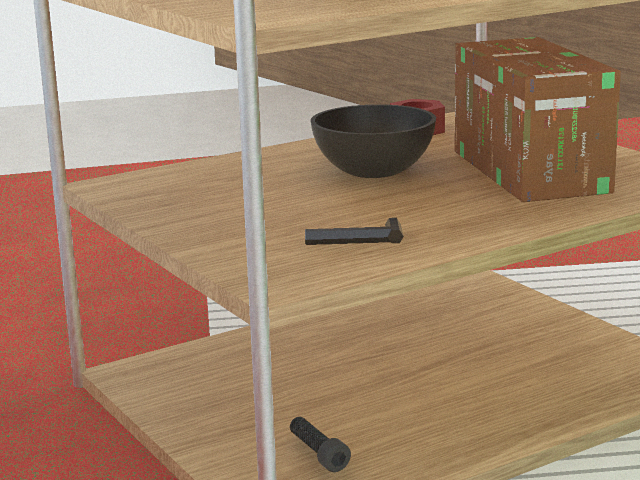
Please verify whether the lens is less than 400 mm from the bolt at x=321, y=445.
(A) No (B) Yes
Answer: (A)
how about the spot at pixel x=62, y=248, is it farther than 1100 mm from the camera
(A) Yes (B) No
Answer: (B)
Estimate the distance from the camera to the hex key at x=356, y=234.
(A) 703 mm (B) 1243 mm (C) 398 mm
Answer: (A)
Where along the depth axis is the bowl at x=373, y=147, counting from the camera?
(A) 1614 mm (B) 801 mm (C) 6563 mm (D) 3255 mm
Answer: (B)
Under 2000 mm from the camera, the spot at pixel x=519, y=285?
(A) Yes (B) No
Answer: (A)
